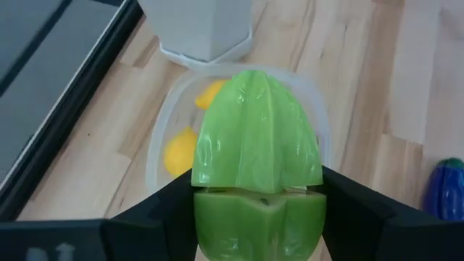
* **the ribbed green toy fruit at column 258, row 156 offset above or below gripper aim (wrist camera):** 0.8 inches up.
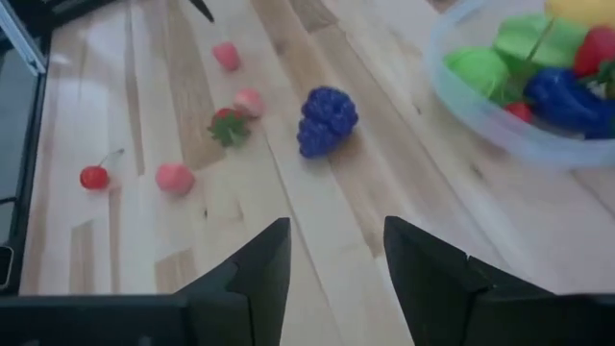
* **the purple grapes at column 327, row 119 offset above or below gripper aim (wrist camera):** 0.3 inches up.
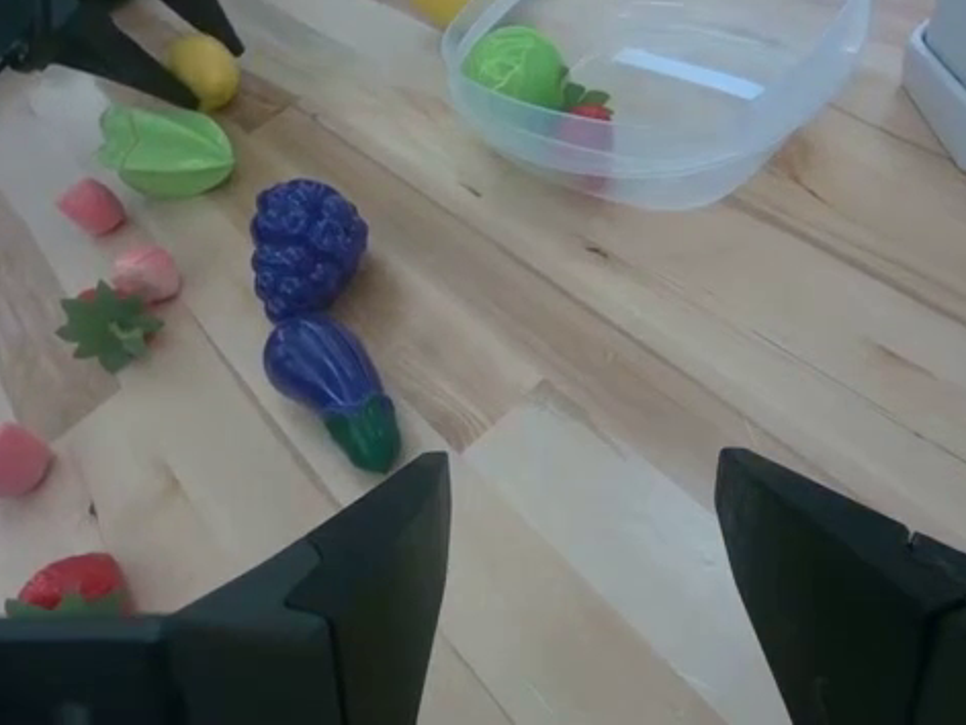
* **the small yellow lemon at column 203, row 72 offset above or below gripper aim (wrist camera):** 3.0 inches up.
